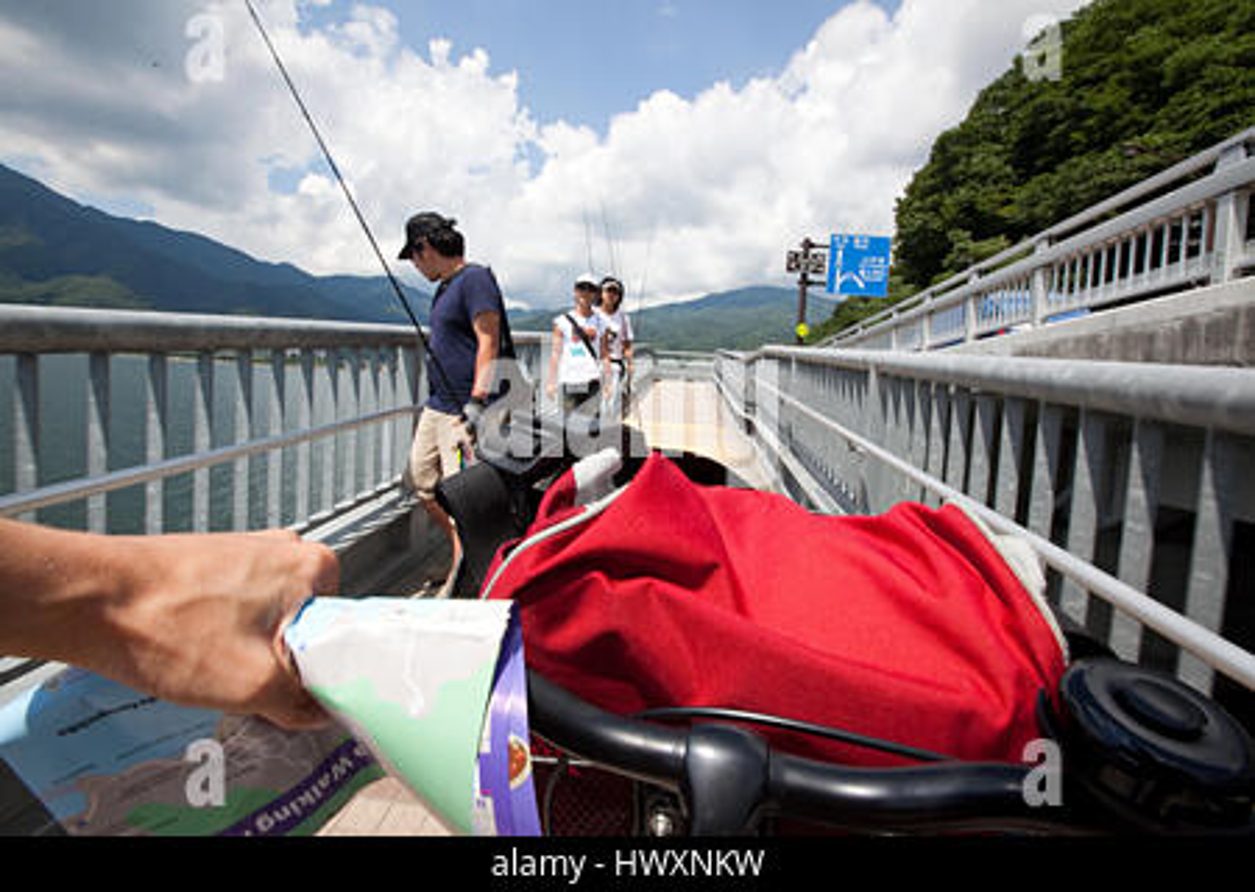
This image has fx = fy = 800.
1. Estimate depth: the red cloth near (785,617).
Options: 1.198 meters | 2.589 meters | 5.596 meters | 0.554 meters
0.554 meters
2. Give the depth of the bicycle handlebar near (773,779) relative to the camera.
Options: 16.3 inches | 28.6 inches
16.3 inches
